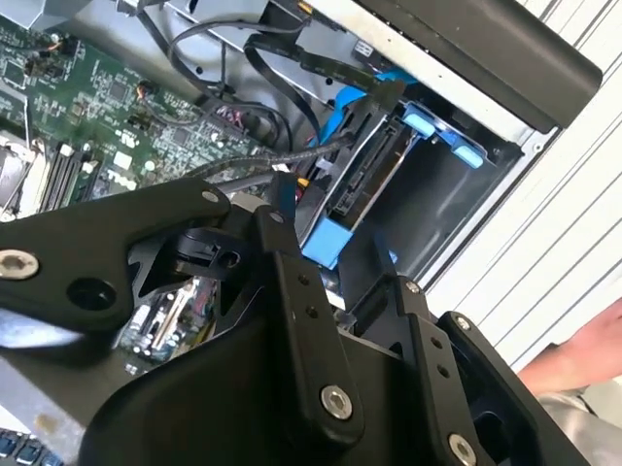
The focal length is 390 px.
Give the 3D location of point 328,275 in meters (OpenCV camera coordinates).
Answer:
(0.011, 0.027, 0.236)

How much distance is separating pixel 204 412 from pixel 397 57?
0.161 m

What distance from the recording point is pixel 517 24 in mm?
166

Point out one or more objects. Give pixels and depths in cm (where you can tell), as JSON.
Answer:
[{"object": "braided wire", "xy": [279, 157]}, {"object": "disk", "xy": [374, 179], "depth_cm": 21.2}]

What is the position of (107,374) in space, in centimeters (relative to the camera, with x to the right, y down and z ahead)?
(-3.4, 2.4, 6.5)

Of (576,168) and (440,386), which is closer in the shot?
(440,386)

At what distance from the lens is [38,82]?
12.27 inches

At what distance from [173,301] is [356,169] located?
261mm

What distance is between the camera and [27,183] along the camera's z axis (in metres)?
0.344

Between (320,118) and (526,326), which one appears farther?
(526,326)

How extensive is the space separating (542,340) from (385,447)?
465 mm

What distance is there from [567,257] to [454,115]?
0.297 meters

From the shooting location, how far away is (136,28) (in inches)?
12.09

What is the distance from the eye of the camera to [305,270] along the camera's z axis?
0.096m

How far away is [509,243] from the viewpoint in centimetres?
38.8

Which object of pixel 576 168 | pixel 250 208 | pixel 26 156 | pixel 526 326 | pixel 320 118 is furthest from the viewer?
pixel 526 326

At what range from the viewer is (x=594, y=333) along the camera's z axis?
0.542m

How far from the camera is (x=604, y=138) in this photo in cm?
34.3
